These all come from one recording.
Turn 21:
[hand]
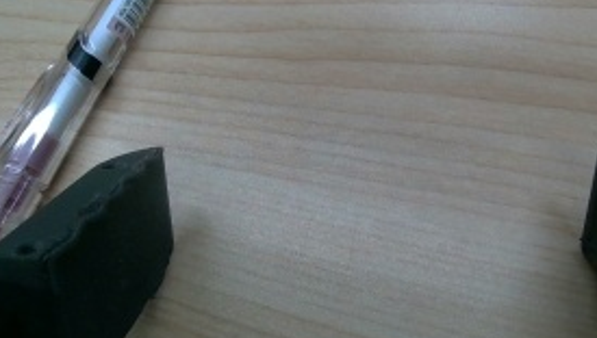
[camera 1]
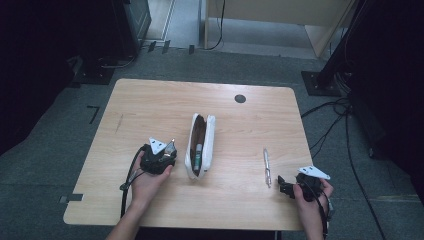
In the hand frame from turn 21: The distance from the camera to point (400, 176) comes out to 11 cm.
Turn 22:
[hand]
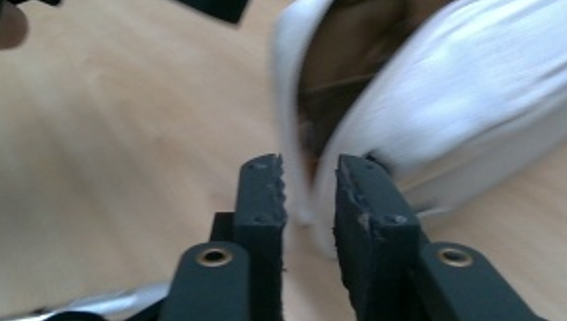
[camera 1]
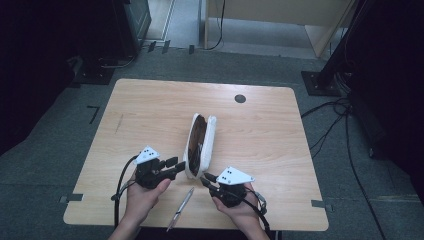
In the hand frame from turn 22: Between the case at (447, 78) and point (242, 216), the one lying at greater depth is the case at (447, 78).
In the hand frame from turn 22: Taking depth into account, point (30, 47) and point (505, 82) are 36 cm apart.
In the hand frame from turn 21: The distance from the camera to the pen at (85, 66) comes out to 11 cm.
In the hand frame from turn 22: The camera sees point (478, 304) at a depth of 6 cm.
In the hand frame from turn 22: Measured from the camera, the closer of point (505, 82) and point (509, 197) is point (505, 82).
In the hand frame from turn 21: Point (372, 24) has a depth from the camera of 12 cm.
